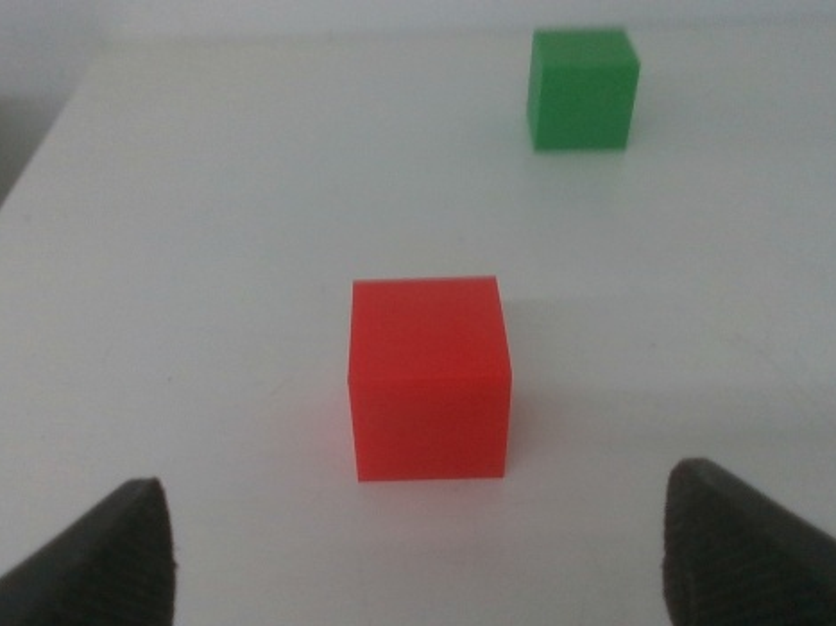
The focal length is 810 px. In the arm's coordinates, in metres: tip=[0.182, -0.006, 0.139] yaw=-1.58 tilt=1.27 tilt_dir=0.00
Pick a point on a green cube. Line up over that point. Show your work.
Green cube: at (582, 88)
Where the gripper would land: below the picture
Offset right in the picture ≈ 0.094 m
Offset up in the picture ≈ 0.336 m
Picture right, in the arm's axes = (cos(yaw), sin(yaw)) = (cos(-1.58), sin(-1.58)) = (-0.009, -1.000)
Picture up, in the arm's axes = (-sin(yaw), cos(yaw)) = (1.000, -0.009)
Move = offset right × picture right + offset up × picture up = 0.094 × (-0.009, -1.000) + 0.336 × (1.000, -0.009) = (0.335, -0.097) m
New position = tip + move = (0.182, -0.006) + (0.335, -0.097) = (0.517, -0.103) m
Distance to move = √(0.335² + (-0.097)²) = 0.349 m
Lined up before moving (within 0.02 m)? 0.349 ≥ 0.02, so no
